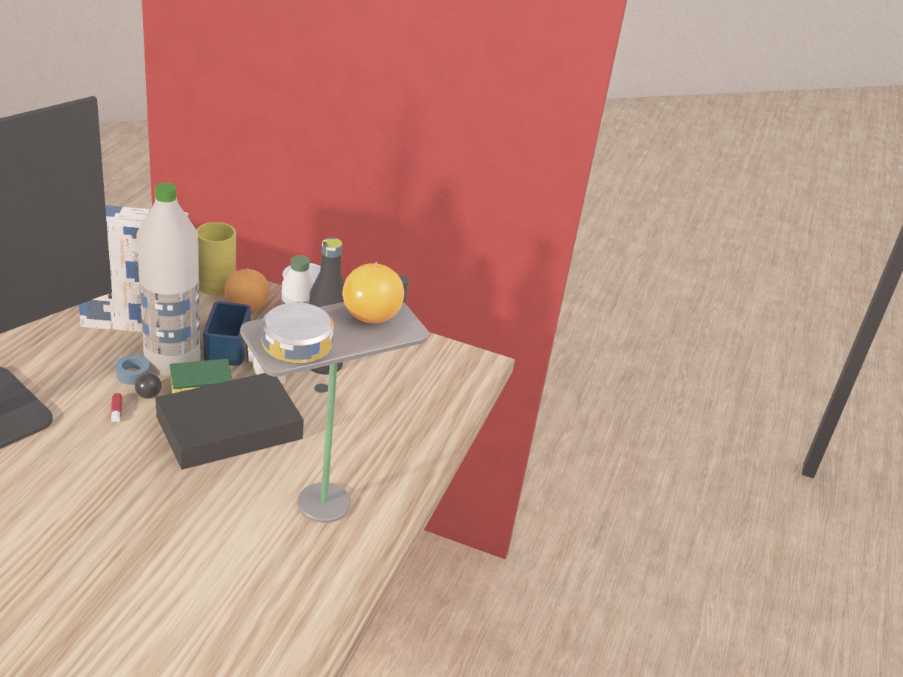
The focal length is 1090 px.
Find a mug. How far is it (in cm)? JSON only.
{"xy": [215, 256], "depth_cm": 185.7}
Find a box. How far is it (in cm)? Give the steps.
Position in the image: (228, 419)
Edges: (165, 434), (292, 402)
Apparent size = sqrt((292 - 165)**2 + (434 - 402)**2) = 131 px
True size ~ 19.0 cm
Distance = focal length * true size / apparent size = 1090 * 19.0 / 131 = 158.1 cm
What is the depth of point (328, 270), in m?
1.662
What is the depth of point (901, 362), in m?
3.396
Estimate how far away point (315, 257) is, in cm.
226.5
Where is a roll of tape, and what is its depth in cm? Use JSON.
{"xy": [131, 364], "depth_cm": 171.3}
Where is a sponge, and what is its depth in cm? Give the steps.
Position in the image: (199, 374)
Edges: (170, 378), (229, 366)
Apparent size = sqrt((229 - 170)**2 + (378 - 366)**2) = 60 px
True size ~ 9.1 cm
Distance = focal length * true size / apparent size = 1090 * 9.1 / 60 = 165.3 cm
